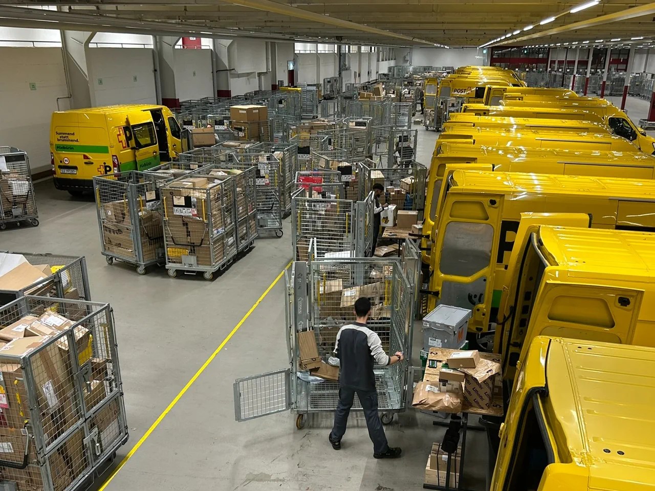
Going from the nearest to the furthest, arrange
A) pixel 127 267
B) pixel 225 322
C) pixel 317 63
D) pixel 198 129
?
pixel 225 322
pixel 127 267
pixel 198 129
pixel 317 63

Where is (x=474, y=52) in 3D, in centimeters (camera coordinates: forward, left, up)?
(6388, -1796, 2358)

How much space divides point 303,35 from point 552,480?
22.2m

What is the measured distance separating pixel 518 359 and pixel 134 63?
20391 mm

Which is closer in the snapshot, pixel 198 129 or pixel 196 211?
pixel 196 211

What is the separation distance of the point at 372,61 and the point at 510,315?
56.4 metres

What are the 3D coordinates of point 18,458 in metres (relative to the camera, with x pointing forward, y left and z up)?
(4.36, 2.57, -1.77)

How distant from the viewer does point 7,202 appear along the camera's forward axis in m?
12.3

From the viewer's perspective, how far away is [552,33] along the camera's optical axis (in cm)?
1321

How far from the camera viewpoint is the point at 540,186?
20.6 feet

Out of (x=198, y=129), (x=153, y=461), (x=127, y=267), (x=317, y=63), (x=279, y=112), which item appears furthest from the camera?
(x=317, y=63)

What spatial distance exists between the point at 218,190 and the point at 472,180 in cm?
493

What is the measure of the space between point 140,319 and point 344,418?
4476 millimetres

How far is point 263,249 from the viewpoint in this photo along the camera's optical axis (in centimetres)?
1155

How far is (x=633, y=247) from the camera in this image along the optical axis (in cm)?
421

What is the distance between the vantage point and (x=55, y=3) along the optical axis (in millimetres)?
8219

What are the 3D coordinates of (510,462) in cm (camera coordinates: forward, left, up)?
(272, -95, -113)

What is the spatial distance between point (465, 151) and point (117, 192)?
6.68m

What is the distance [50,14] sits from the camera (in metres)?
9.33

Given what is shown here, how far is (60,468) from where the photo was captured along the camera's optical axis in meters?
4.56

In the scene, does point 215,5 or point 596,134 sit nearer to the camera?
point 215,5

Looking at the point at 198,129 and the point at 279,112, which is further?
the point at 279,112

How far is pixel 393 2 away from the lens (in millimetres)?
6914
